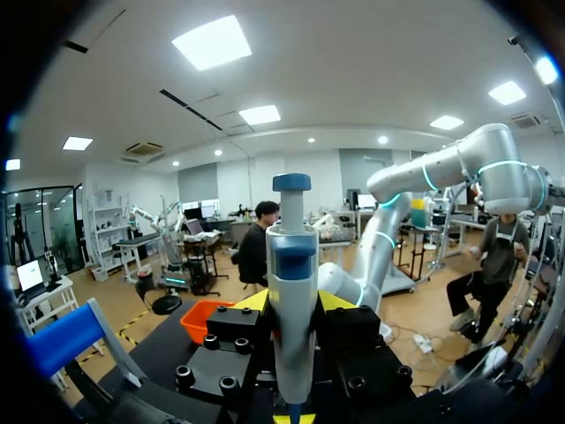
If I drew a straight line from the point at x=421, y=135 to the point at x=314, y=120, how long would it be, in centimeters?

around 267.5 centimeters

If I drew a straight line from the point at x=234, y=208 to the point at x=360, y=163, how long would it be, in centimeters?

around 392.6 centimeters

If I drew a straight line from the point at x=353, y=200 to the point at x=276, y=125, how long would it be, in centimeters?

around 282.8 centimeters

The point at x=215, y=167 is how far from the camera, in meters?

around 5.207 meters

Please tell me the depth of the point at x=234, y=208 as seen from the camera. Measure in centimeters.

around 535.5 centimeters

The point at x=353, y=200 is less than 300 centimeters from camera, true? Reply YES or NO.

NO

